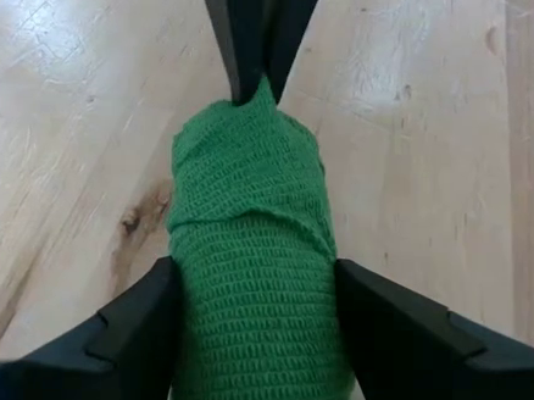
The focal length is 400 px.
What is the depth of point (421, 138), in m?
0.155
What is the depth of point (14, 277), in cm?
13.3
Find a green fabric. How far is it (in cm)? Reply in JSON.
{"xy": [262, 383], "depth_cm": 8.5}
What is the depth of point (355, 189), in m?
0.145
